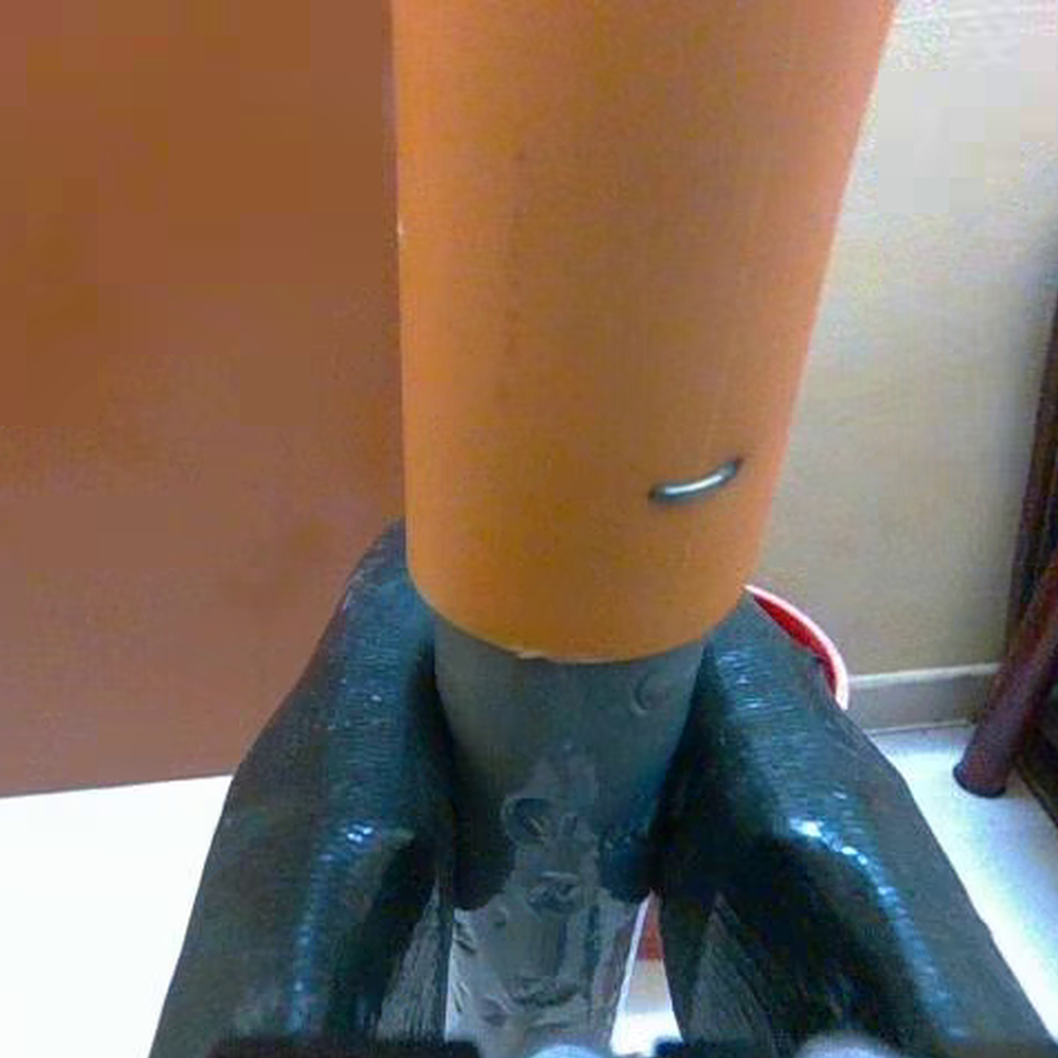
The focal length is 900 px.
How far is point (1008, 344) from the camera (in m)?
0.802
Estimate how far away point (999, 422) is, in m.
0.844
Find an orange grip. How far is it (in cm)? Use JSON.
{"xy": [622, 171], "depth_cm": 5.1}
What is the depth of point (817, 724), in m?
0.064
